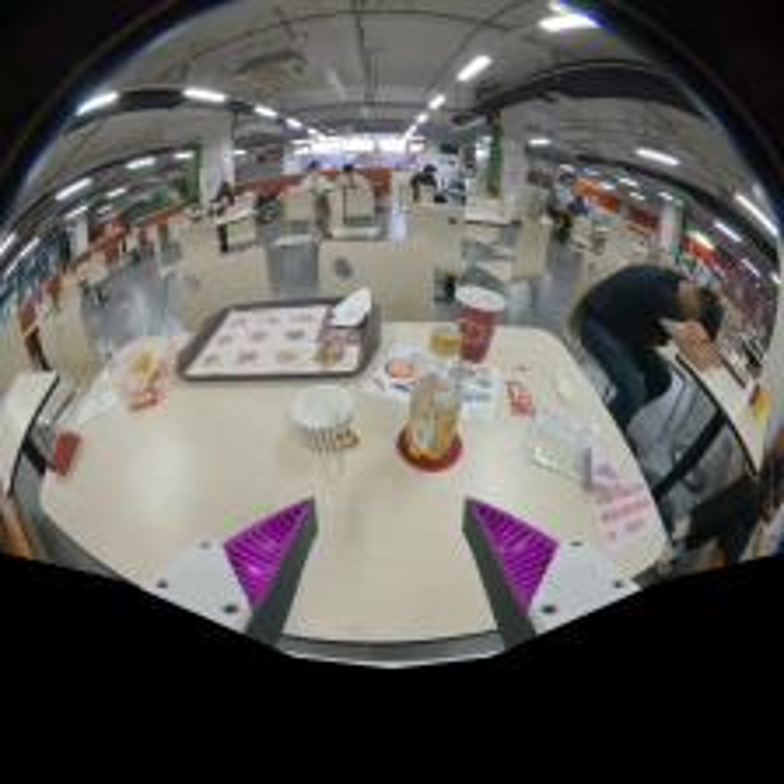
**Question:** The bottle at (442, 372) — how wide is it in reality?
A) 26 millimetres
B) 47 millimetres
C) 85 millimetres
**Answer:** B) 47 millimetres

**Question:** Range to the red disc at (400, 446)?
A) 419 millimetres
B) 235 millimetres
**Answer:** A) 419 millimetres

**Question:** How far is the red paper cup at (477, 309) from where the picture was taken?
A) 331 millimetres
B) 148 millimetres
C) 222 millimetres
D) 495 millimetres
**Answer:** D) 495 millimetres

